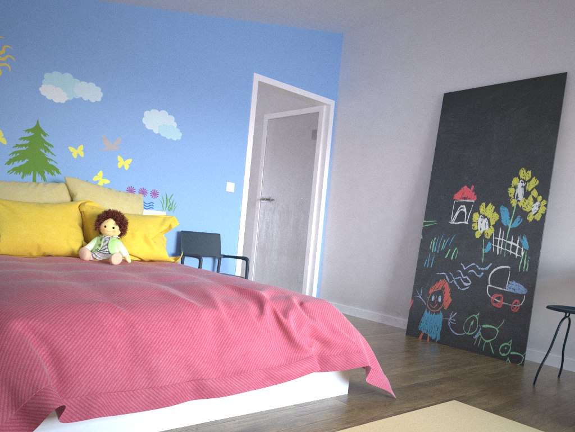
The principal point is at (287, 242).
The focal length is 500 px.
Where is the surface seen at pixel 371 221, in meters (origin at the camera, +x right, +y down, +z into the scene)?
(0.79, -0.21, 4.69)

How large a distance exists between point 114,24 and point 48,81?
67 cm

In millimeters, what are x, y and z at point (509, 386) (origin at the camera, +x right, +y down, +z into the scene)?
(1236, 796, 2767)

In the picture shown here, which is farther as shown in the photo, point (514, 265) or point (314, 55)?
point (314, 55)

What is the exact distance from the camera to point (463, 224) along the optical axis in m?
3.82

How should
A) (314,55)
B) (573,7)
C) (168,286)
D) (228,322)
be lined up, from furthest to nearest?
(314,55) → (573,7) → (168,286) → (228,322)

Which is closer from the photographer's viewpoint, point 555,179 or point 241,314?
point 241,314

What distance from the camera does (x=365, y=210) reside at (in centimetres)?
476

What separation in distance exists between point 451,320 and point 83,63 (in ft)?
10.7

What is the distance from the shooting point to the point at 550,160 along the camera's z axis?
3.40 meters

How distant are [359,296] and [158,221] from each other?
221 centimetres

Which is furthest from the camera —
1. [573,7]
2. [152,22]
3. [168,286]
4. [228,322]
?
[152,22]

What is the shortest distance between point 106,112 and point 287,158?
2.26 m

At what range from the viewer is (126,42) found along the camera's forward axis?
3694 millimetres

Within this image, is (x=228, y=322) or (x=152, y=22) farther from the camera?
(x=152, y=22)

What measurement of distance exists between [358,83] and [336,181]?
982 millimetres

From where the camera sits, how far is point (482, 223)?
3.70 metres

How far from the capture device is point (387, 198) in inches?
180

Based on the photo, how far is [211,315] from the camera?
189 cm

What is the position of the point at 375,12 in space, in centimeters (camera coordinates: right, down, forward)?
(78, -205, 443)

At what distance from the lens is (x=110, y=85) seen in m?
3.64

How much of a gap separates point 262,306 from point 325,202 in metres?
3.20

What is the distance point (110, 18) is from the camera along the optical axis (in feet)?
11.8
